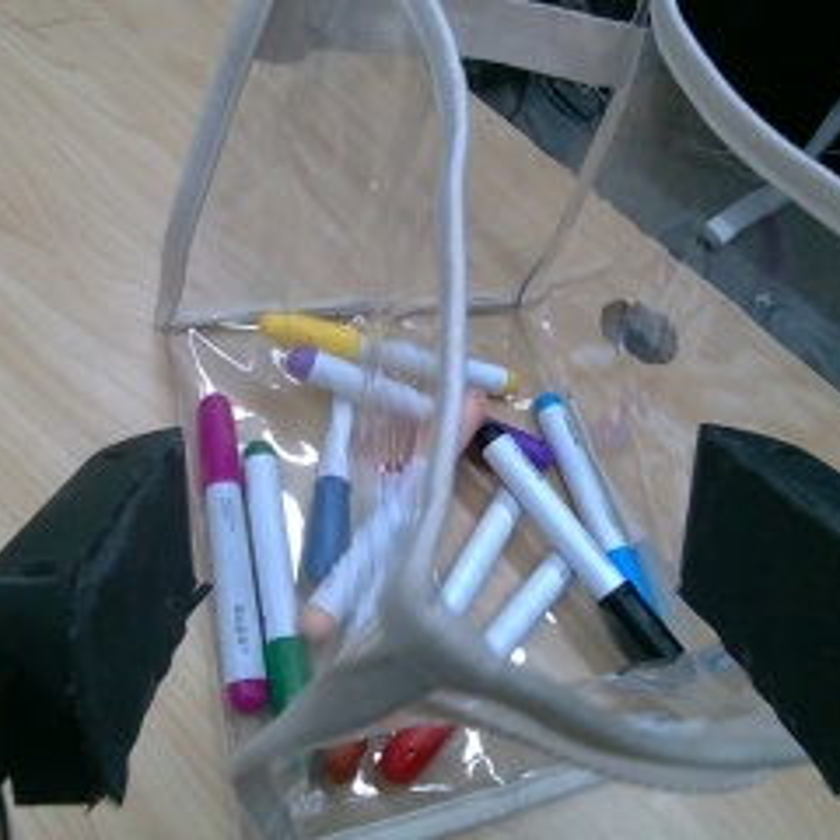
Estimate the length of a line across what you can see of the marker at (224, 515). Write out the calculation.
Real span ≈ 13.3 cm
Edges: (209, 397), (249, 713)
Span in the image = √((249 − 209)² + (713 − 397)²) = 319 px
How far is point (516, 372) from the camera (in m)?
0.408
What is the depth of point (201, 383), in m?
0.353
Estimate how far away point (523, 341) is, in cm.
42.2
